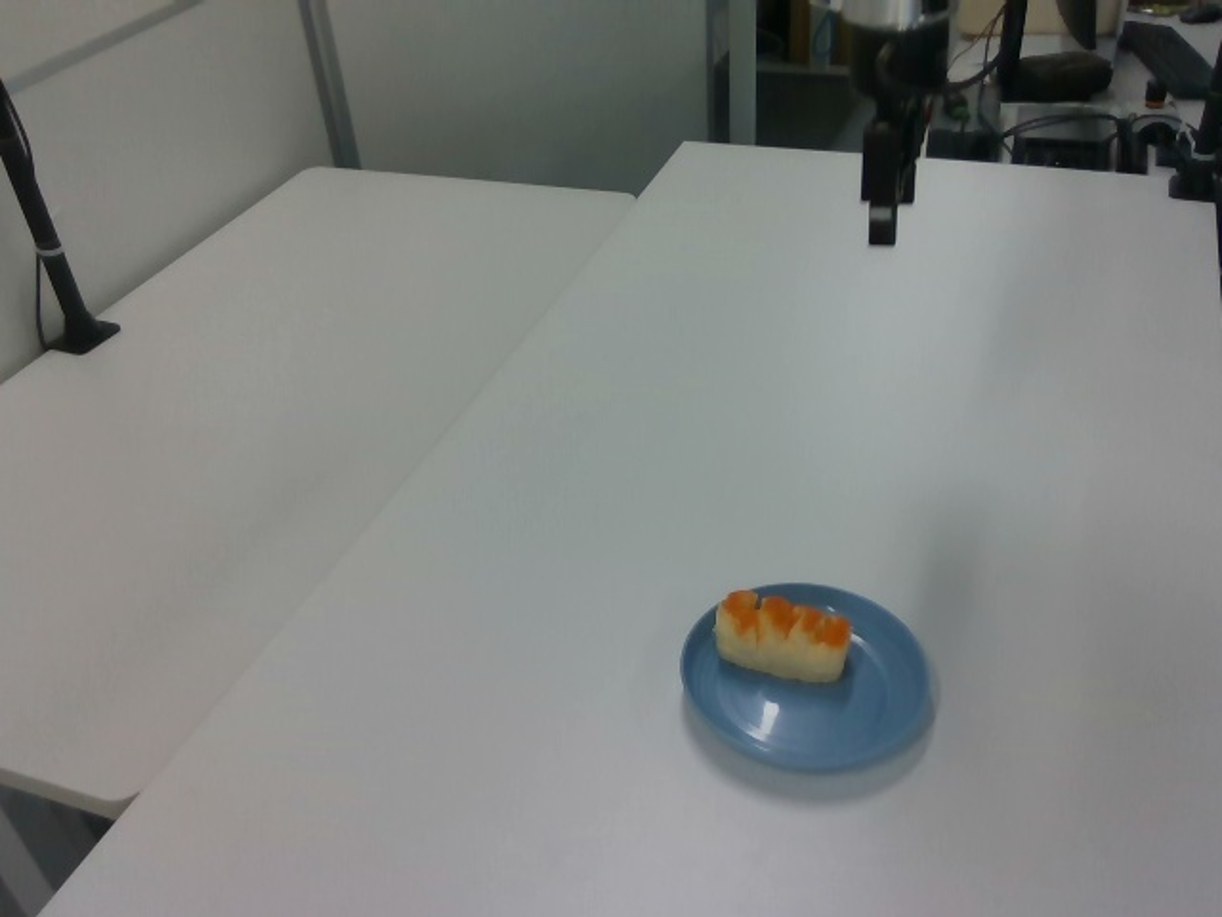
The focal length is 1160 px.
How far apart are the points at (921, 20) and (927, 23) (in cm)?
2.1
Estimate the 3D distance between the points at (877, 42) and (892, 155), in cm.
8.5
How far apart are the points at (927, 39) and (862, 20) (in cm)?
5.1
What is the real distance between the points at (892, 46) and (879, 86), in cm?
3.6
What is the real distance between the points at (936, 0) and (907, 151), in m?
0.115
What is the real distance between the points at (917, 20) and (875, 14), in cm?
3.1
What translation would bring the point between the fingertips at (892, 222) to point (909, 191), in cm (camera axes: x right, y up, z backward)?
2.1, 3.2, -2.5
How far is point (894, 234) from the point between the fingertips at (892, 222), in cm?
5.1
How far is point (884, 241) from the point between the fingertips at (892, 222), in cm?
5.5
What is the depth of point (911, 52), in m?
0.878
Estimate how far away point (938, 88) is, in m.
0.903
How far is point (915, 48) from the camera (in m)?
0.876
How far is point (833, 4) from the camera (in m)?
0.916
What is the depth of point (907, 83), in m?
0.890
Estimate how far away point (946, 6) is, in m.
0.850
